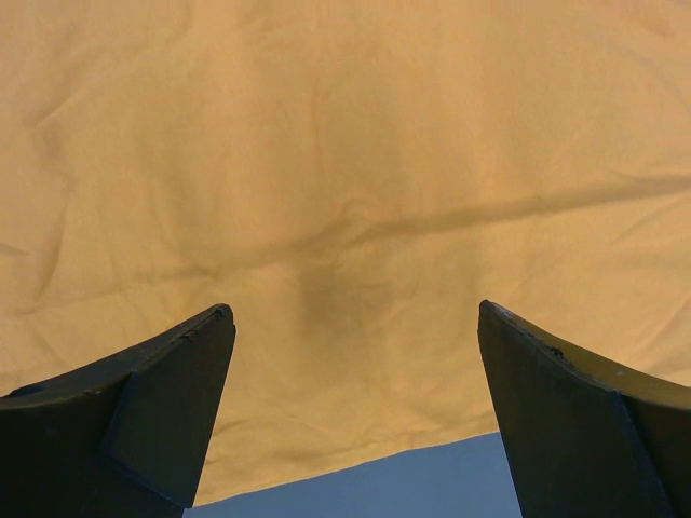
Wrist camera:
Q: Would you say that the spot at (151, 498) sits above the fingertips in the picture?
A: No.
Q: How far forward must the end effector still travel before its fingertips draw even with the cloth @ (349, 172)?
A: 8.6 cm.
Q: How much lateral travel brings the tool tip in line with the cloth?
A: 0.3 cm left.
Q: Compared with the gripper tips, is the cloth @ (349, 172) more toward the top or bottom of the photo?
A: Top.
